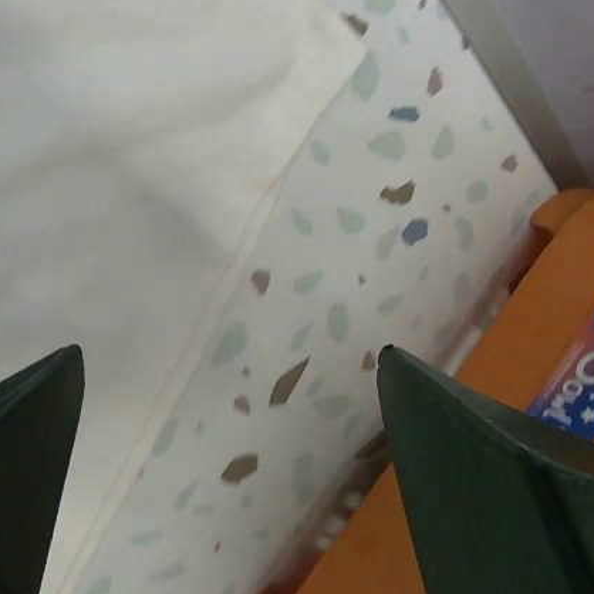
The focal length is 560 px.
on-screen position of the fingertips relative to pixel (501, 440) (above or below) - above
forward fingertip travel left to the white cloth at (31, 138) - 65 mm
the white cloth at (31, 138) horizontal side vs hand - left
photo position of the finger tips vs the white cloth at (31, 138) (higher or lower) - lower
